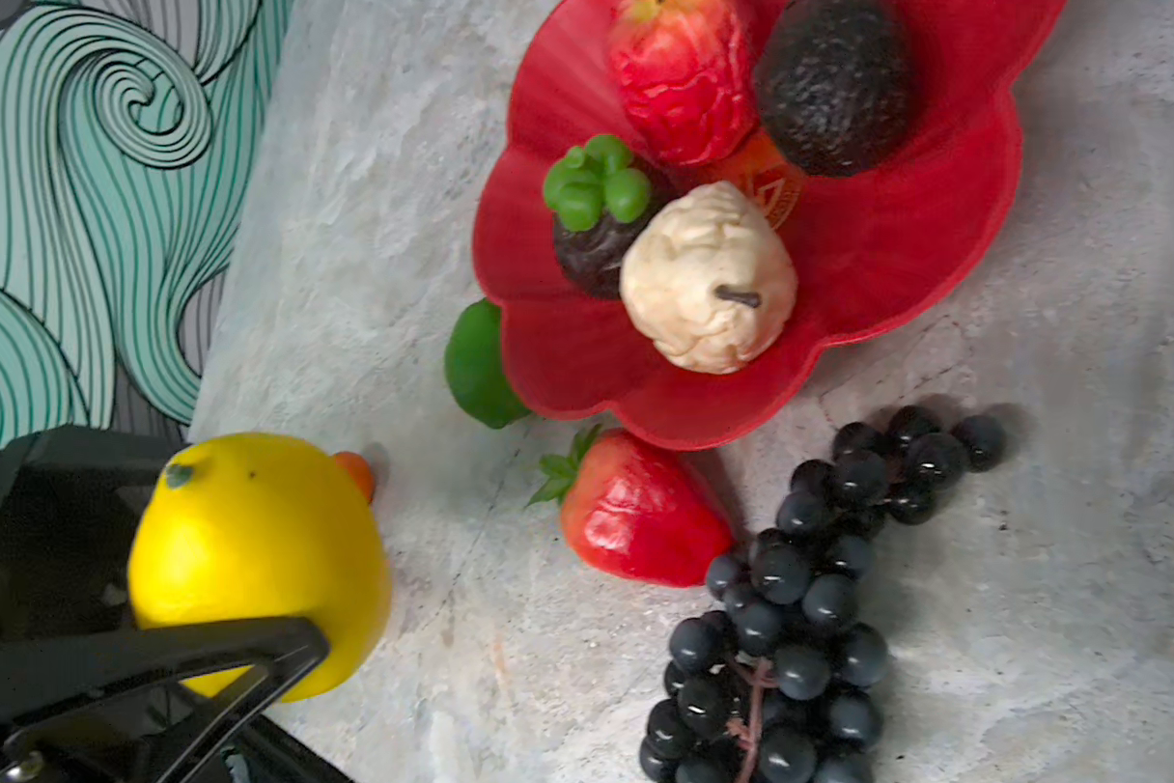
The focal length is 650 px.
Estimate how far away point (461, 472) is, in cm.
38.8
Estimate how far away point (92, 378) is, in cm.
62.3
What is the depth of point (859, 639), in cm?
20.8
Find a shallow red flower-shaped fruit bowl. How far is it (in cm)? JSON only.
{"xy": [888, 235], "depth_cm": 25.1}
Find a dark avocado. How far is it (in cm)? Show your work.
Pixel: (830, 77)
Edges: (753, 78), (911, 78)
Size in pixels = 911 - 753 = 158 px
Real size ≈ 5.5 cm
Distance from the camera = focal length × real size / size in pixels = 650 × 5.5 / 158 = 22.6 cm
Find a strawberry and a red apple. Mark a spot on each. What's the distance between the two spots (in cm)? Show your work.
Strawberry: at (644, 520), depth ≈ 25.7 cm
Red apple: at (683, 58), depth ≈ 26.0 cm
Gap in the image plane ≈ 17.4 cm
Depth gap = 26.0 - 25.7 = 0.3 cm
Total distance = √(gap in the image plane² + depth gap²) = √(17.4² + 0.3²) = 17.4 cm
